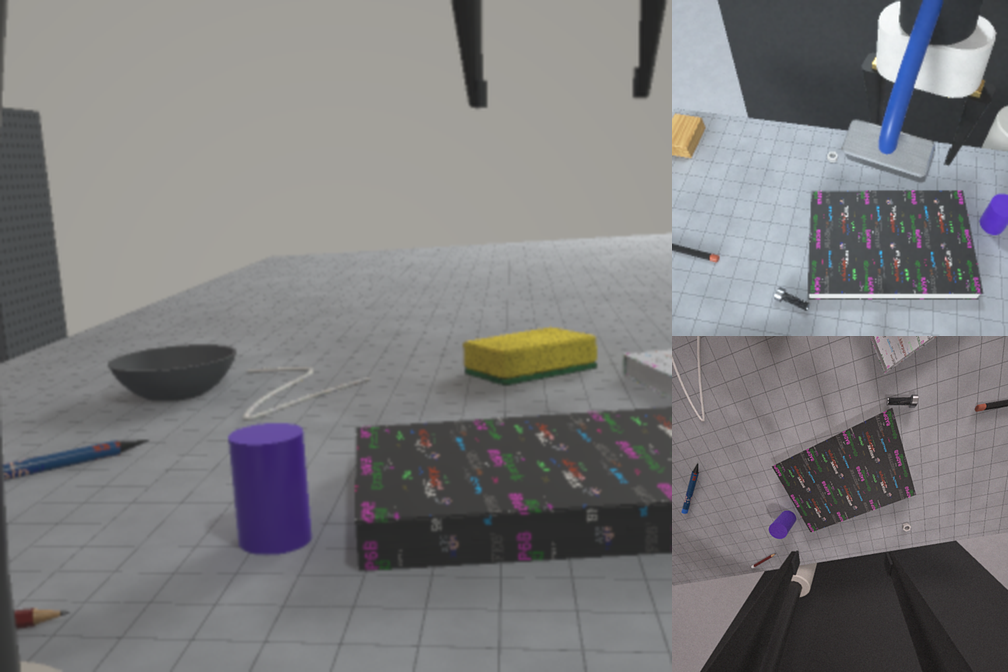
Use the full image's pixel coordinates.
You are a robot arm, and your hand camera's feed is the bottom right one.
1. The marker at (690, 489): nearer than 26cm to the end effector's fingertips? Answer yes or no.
No.
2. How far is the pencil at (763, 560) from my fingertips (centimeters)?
36.7
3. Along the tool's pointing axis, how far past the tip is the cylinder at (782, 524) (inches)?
6.3
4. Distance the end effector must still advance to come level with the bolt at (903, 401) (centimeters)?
19.8
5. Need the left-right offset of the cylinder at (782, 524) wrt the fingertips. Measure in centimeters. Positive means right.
-12.0
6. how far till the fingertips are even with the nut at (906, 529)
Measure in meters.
0.204
